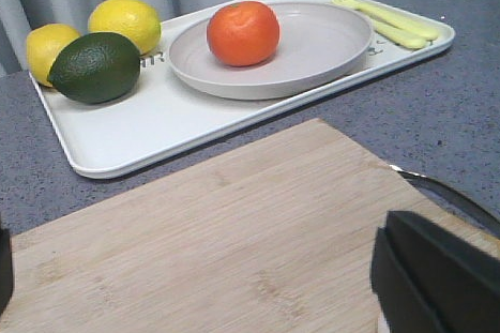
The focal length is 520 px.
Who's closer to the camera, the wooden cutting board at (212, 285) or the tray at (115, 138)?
The wooden cutting board.
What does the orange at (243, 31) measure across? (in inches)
2.7 inches.
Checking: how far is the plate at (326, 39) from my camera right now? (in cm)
54.8 centimetres.
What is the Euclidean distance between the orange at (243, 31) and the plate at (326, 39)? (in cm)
11.1 centimetres.
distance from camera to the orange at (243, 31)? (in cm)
48.6 centimetres.
